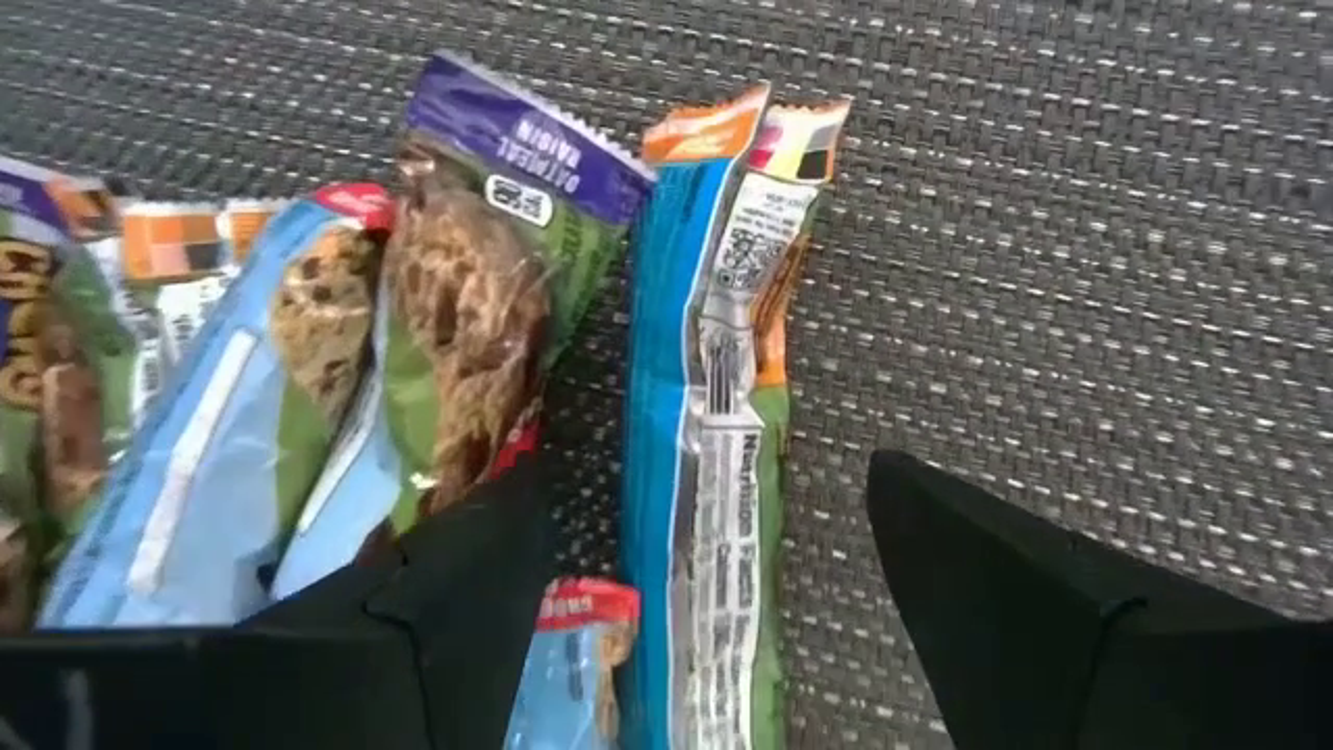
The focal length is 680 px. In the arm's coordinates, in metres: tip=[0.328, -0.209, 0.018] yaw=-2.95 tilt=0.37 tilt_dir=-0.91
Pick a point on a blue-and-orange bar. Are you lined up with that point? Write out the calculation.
Blue-and-orange bar: at (709, 459)
Going straight down, the gripper lands at: (726, 485)
Error right in the picture ≈ -0.002 m
Error up in the picture ≈ 0.004 m
Picture right, in the arm's axes = (cos(yaw), sin(yaw)) = (cos(-2.95), sin(-2.95)) = (-0.982, -0.190)
Picture up, in the arm's axes = (-sin(yaw), cos(yaw)) = (0.190, -0.982)
Move = error right × picture right + error up × picture up = -0.002 × (-0.982, -0.190) + 0.004 × (0.190, -0.982) = (0.003, -0.004) m
Target = tip + move = (0.328, -0.209) + (0.003, -0.004) = (0.331, -0.213) m
Length of the move = √(0.003² + (-0.004)²) = 0.005 m
Lined up (within 0.02 m)? 0.005 < 0.02, so yes
